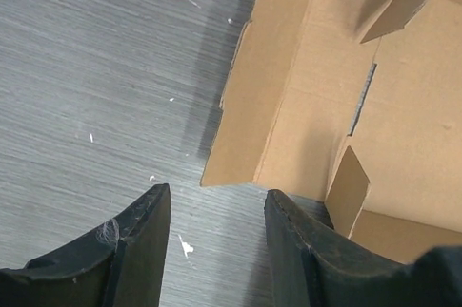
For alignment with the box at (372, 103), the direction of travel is right.
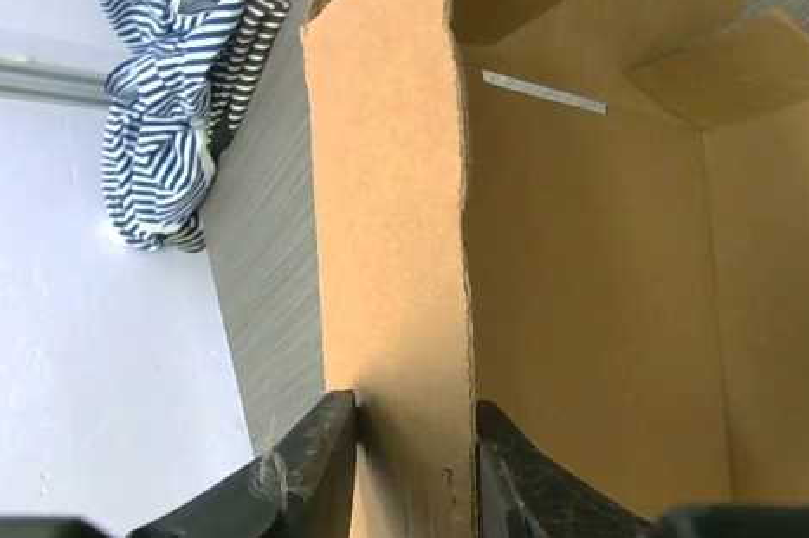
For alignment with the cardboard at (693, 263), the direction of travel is right.
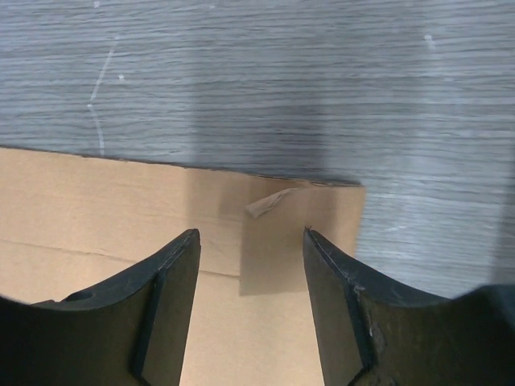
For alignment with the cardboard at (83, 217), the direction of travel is left.
